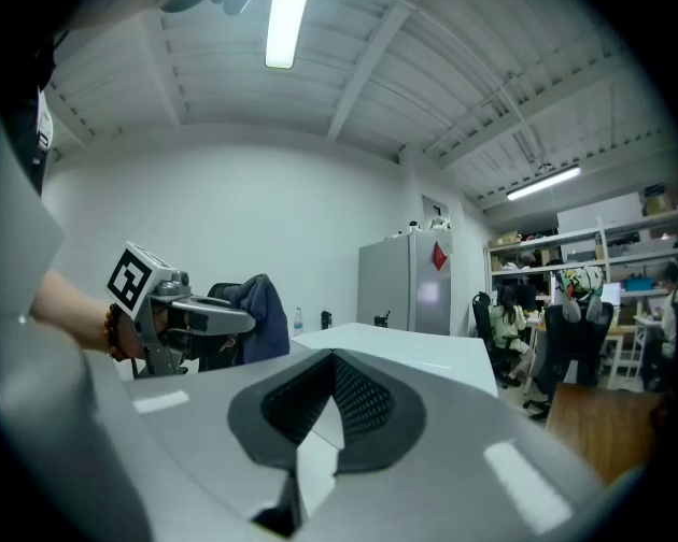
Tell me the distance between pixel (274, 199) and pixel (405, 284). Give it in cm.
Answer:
Estimated: 118.7cm.
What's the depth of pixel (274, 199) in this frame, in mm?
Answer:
Approximately 1232mm.
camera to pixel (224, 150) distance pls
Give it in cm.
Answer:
It's 107.8cm away.
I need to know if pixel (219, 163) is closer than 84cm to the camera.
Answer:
Nope
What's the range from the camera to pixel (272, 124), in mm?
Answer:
It's about 1268mm away.
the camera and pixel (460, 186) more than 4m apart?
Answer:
Nope
